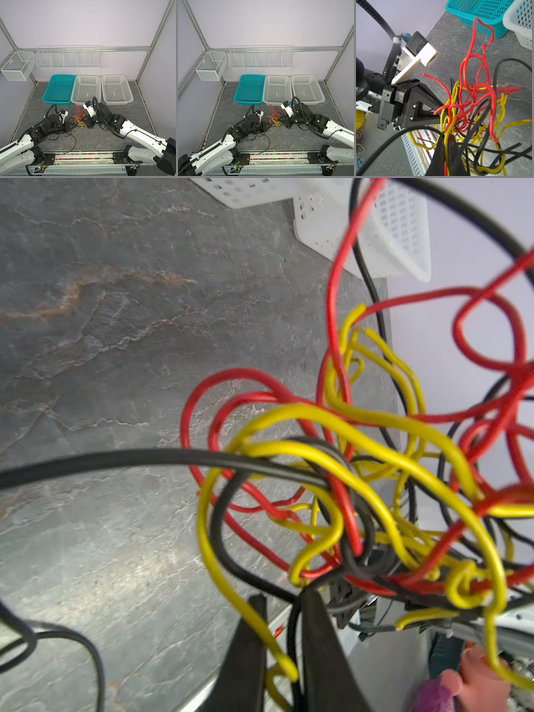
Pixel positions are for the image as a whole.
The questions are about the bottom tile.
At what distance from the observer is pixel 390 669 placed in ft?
1.745

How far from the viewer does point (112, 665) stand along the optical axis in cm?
19.3

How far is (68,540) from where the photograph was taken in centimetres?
17.8

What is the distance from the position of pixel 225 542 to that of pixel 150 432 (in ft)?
0.358

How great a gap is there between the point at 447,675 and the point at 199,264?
842mm

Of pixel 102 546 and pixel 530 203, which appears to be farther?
pixel 530 203

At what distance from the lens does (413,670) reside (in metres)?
0.624

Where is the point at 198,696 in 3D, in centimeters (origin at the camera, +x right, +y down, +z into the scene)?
(-5.3, 18.3, 23.9)

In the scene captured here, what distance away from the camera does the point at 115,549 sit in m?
0.196

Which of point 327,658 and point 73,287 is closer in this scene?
point 327,658

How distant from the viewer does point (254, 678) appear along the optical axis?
0.063 metres

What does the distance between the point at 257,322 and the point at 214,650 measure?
0.927 feet

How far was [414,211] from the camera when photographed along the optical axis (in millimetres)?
453

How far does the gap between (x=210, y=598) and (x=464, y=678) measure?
2.450 ft

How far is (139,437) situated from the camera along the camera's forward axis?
21.0 cm

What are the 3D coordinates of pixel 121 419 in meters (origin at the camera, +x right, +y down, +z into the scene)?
(-0.095, -0.016, 0.202)

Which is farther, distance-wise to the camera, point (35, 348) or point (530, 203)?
point (530, 203)
